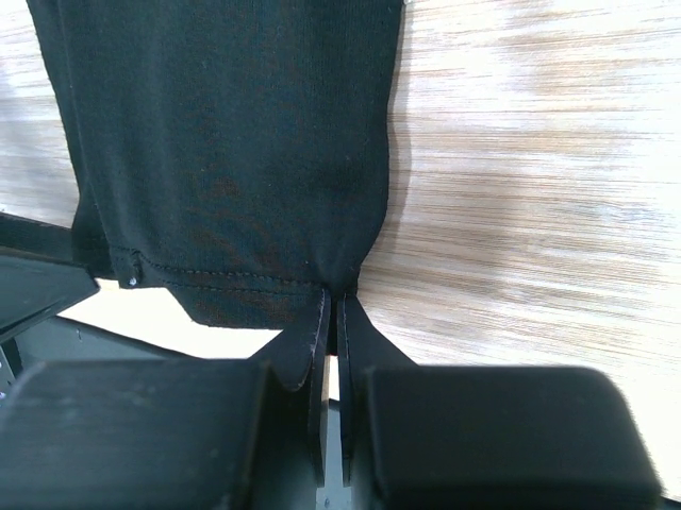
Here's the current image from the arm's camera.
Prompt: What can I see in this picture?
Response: There is a dark stitched cloth, a light wood-grain surface, and black gripper jaws, with another dark gripper-like part at the left.

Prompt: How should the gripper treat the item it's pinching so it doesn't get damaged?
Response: Pinch gently and avoid snagging stitches.

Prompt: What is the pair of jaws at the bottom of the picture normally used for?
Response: It is used for grasping and holding objects.

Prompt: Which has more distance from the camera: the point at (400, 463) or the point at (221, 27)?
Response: The point at (221, 27) is further.

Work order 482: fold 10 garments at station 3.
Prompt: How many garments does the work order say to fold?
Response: The work order says to fold 10 garments.

